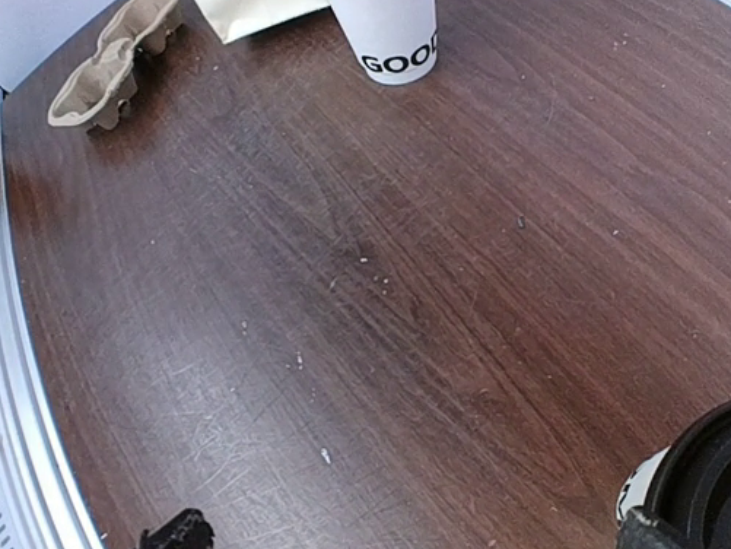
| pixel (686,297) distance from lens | 253 mm |
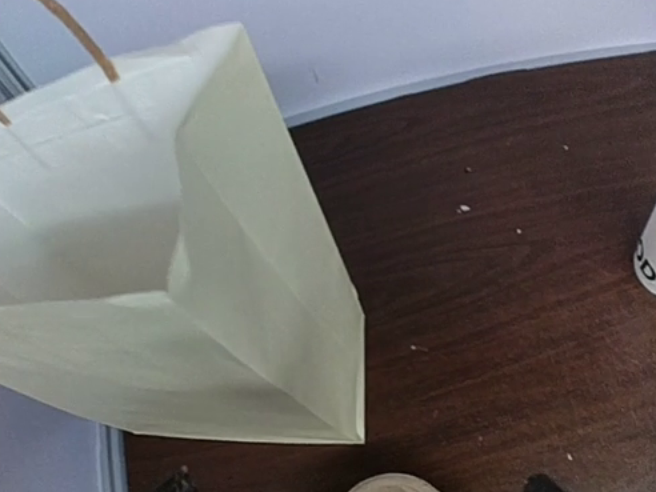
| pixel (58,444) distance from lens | 322 mm |
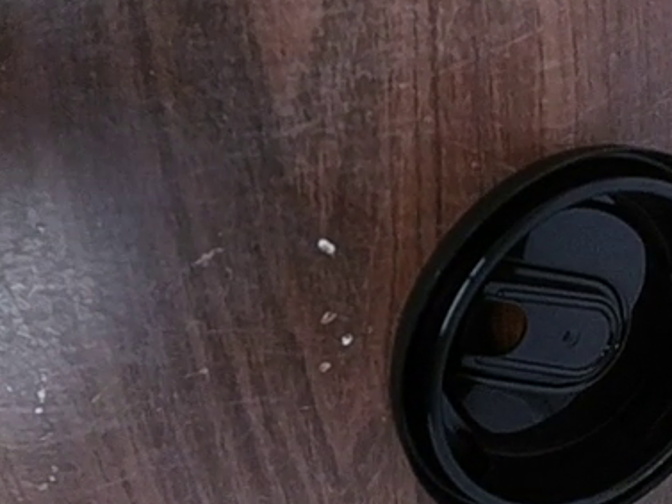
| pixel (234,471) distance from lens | 137 mm |
